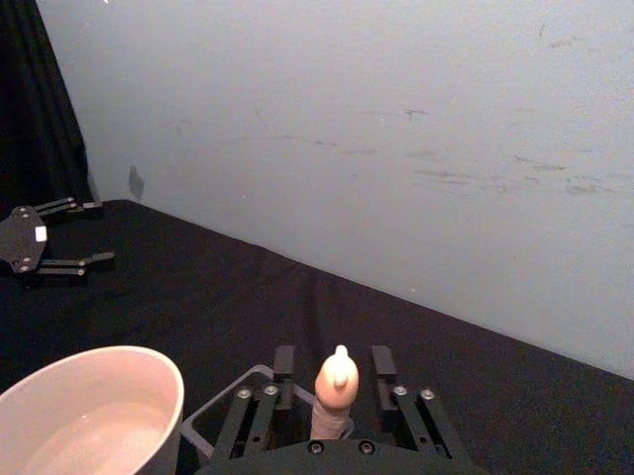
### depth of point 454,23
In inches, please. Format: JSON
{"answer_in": 13.3}

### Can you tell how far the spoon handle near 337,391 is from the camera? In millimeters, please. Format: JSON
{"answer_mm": 146}

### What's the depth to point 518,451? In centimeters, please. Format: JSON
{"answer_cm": 29.1}

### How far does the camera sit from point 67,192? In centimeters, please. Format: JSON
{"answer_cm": 89.0}

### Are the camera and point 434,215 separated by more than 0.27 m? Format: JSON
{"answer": true}

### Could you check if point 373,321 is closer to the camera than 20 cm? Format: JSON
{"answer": false}

